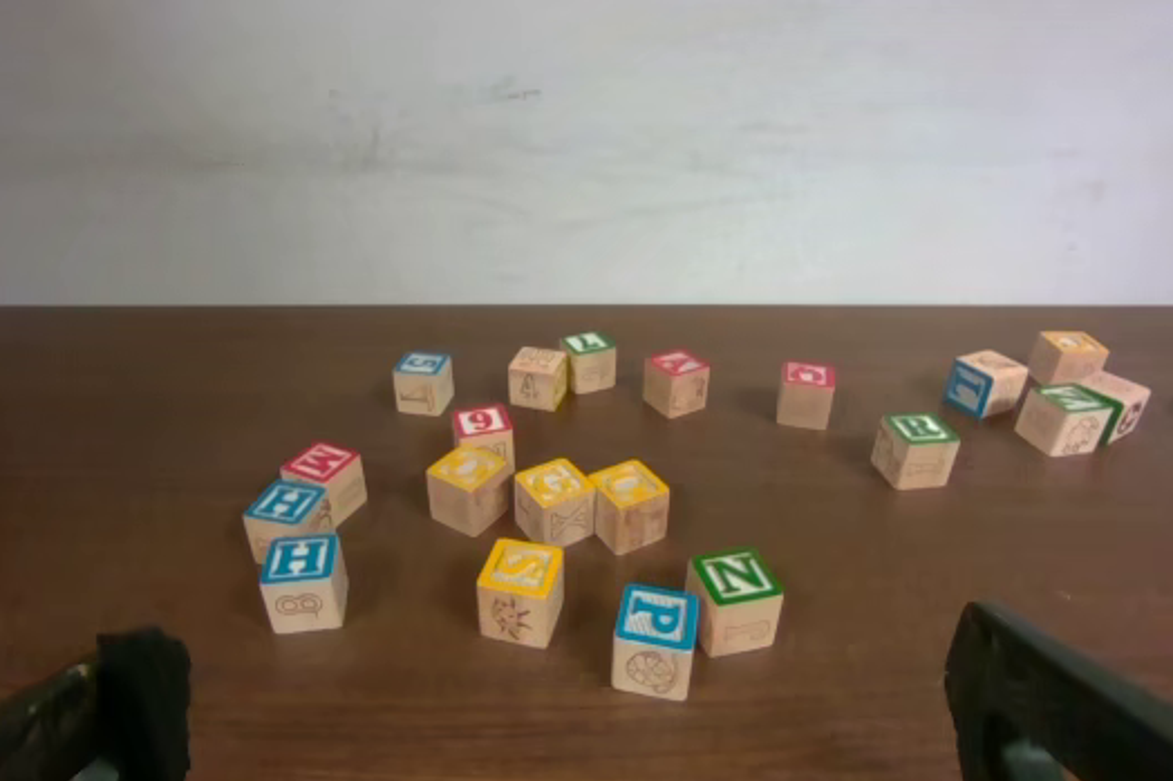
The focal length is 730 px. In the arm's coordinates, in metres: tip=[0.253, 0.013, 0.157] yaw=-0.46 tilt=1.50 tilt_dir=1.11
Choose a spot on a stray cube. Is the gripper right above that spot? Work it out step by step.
Stray cube: pixel (657, 634)
Spot straight below the gripper: below the picture
Offset right in the picture ≈ 0.041 m
Offset up in the picture ≈ 0.131 m
Picture right, in the arm's axes = (cos(yaw), sin(yaw)) = (cos(-0.46), sin(-0.46)) = (0.896, -0.444)
Picture up, in the arm's axes = (-sin(yaw), cos(yaw)) = (0.444, 0.896)
Move = offset right · picture right + offset up · picture up = 0.041 · (0.896, -0.444) + 0.131 · (0.444, 0.896) = (0.095, 0.099) m
New position = tip + move = (0.253, 0.013) + (0.095, 0.099) = (0.348, 0.112) m
Distance to move = √(0.095² + 0.099²) = 0.137 m
Lined up (within 0.02 m)? 0.137 ≥ 0.02, so no
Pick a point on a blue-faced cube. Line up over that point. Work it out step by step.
Blue-faced cube: pixel (303, 569)
Spot straight below the gripper: below the picture
Offset right in the picture ≈ -0.104 m
Offset up in the picture ≈ 0.164 m
Picture right, in the arm's axes = (cos(yaw), sin(yaw)) = (cos(-0.46), sin(-0.46)) = (0.896, -0.444)
Picture up, in the arm's axes = (-sin(yaw), cos(yaw)) = (0.444, 0.896)
Move = offset right · picture right + offset up · picture up = -0.104 · (0.896, -0.444) + 0.164 · (0.444, 0.896) = (-0.020, 0.193) m
New position = tip + move = (0.253, 0.013) + (-0.020, 0.193) = (0.233, 0.206) m
Distance to move = √((-0.020)² + 0.193²) = 0.194 m
Lined up before the move (within 0.02 m)? 0.194 ≥ 0.02, so no
